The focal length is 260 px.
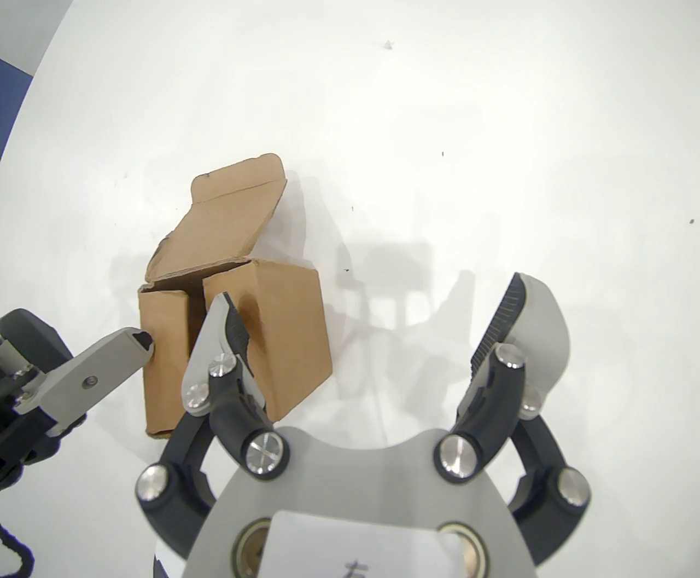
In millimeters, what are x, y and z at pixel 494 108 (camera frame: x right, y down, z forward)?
(98, -123, 185)

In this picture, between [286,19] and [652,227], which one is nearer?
[652,227]

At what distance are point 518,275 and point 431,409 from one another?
0.124m

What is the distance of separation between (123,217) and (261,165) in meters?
0.182

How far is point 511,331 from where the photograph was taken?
7.8 centimetres

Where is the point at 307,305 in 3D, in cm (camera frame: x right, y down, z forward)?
(-3.2, 1.7, 17.6)

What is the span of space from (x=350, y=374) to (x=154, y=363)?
12.4cm

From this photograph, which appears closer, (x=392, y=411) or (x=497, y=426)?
(x=497, y=426)

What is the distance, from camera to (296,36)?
223 millimetres

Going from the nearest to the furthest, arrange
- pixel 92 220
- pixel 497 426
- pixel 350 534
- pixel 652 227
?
1. pixel 350 534
2. pixel 497 426
3. pixel 652 227
4. pixel 92 220

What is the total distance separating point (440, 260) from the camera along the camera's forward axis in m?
0.185

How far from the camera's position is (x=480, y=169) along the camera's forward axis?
0.603 ft

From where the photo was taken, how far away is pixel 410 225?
0.191m

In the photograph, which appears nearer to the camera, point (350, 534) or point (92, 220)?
point (350, 534)

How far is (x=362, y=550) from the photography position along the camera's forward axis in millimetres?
43

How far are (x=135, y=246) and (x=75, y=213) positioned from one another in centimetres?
10.9

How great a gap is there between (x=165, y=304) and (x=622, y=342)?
0.914ft

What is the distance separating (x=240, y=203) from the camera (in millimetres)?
172

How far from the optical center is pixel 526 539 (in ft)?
0.183

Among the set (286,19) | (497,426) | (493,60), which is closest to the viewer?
(497,426)

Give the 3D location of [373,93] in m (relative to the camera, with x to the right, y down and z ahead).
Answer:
(0.013, -0.147, 0.204)

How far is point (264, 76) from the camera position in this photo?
0.744ft

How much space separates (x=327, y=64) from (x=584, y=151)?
8.10 inches
